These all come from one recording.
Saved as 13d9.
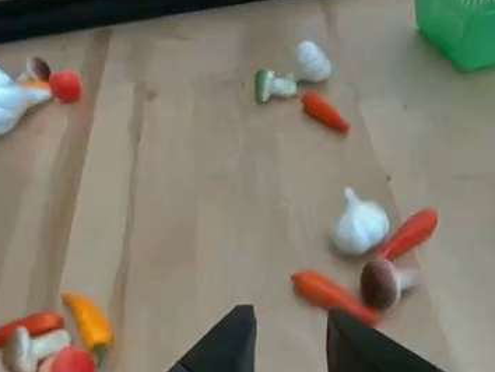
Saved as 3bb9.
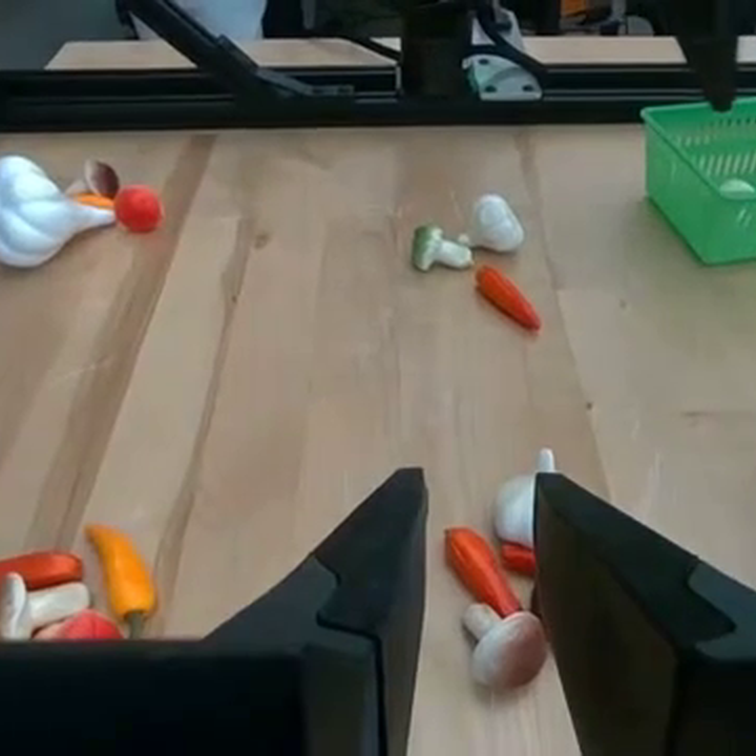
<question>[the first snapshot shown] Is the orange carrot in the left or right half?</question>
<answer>right</answer>
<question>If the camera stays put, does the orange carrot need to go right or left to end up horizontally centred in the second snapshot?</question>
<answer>left</answer>
